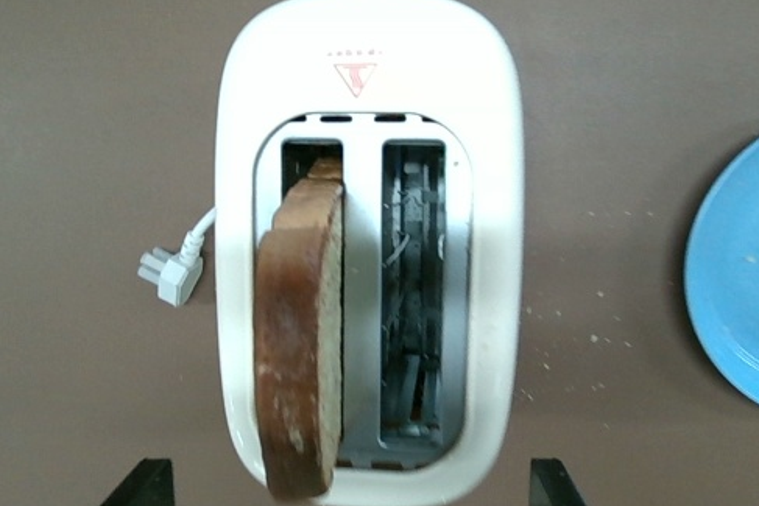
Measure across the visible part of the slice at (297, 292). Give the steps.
Actual span ≈ 11.4 cm
Endpoints: (295, 499), (299, 181)
Span in pixels = √((299 - 295)² + (499 - 181)²) = 318 px
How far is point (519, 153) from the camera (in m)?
0.242
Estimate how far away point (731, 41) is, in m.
0.371
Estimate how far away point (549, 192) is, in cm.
39.4
